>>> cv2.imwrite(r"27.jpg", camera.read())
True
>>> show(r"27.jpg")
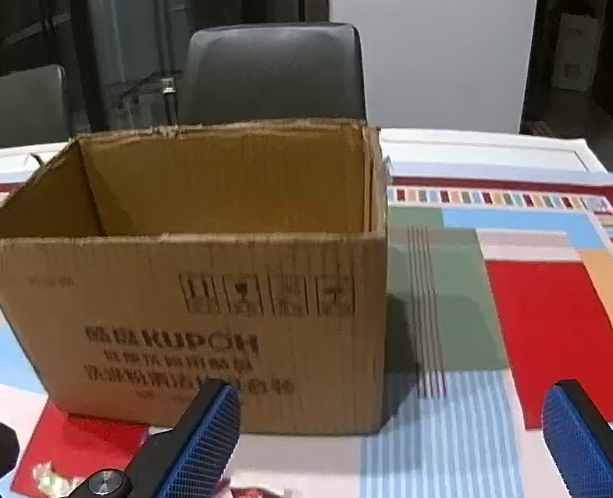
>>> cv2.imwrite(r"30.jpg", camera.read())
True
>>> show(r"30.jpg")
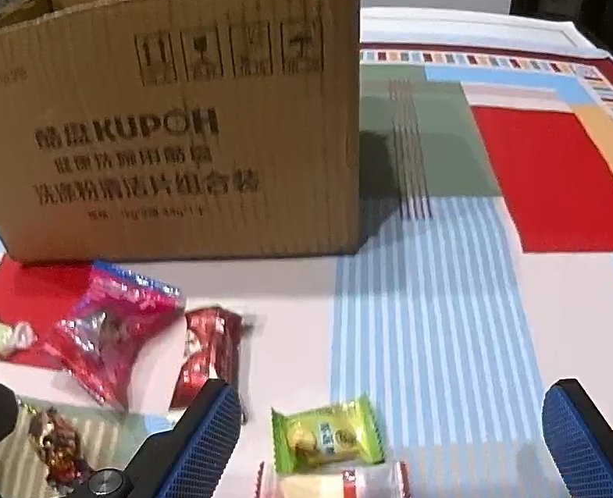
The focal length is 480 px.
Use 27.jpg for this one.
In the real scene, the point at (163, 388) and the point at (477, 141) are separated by 53.8 centimeters, point to point.
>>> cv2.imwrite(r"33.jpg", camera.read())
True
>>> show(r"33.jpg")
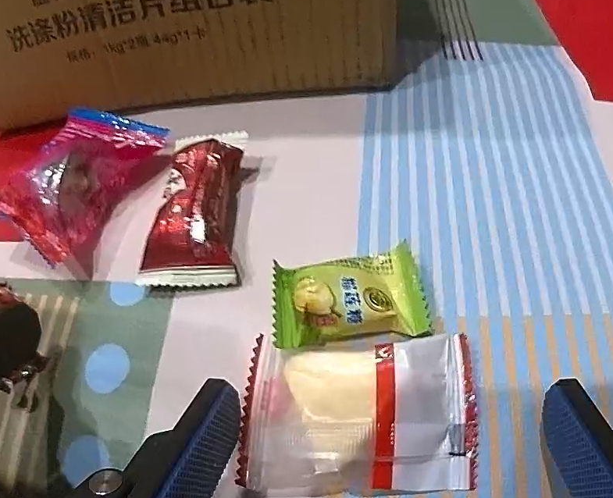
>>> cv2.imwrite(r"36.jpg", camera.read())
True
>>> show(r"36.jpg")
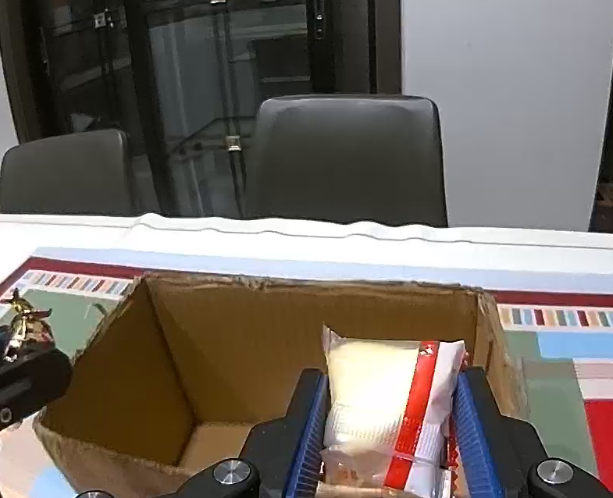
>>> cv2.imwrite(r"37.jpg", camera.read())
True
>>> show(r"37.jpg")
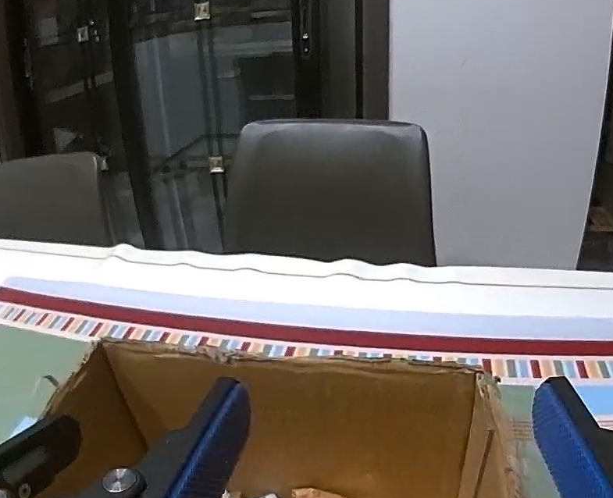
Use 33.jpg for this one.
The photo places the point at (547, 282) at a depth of 13.7 centimeters.
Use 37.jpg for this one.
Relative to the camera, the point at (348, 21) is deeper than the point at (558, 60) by 18.8 centimeters.
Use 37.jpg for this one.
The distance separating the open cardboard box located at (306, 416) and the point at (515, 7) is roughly 113.9 centimeters.
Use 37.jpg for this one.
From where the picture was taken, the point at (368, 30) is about 115.4 centimeters away.
